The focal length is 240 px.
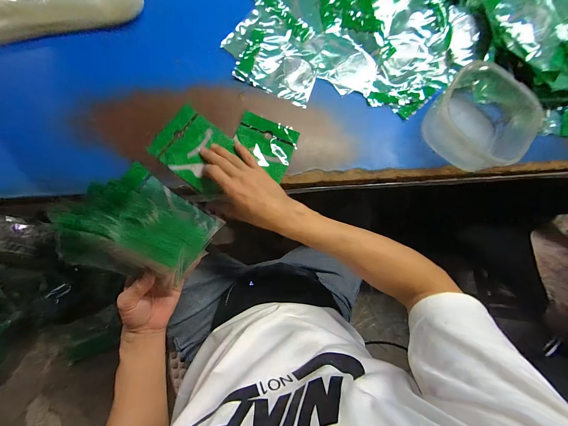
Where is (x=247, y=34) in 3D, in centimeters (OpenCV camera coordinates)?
(-6.6, -31.8, 43.0)

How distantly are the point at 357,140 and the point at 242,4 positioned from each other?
1.077 ft

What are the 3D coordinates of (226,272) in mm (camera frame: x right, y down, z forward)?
(-124, 129, 521)

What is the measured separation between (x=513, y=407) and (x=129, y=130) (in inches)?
21.71

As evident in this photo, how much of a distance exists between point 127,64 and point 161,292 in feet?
1.222

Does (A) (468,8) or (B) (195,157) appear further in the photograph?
(A) (468,8)

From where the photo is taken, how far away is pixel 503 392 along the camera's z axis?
20.7cm

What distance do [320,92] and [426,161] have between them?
0.240m

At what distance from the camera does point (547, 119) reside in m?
0.524

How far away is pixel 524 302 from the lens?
2.230 ft

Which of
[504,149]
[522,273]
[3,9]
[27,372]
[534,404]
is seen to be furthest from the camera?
[27,372]

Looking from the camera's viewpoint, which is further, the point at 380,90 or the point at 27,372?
the point at 27,372

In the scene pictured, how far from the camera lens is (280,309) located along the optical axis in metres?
0.435

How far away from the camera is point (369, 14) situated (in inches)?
17.55

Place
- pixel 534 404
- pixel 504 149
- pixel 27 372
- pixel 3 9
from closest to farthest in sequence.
pixel 534 404
pixel 3 9
pixel 504 149
pixel 27 372

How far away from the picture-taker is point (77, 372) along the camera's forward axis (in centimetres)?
99.9

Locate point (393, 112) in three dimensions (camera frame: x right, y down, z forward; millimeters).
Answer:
(209, -192, 459)

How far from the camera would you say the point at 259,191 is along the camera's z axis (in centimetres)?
35.6

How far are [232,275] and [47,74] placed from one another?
0.457 metres

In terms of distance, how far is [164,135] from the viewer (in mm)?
393

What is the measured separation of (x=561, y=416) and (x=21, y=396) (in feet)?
5.079

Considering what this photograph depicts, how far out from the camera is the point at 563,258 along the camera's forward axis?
582 mm

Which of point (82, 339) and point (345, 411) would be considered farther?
point (82, 339)
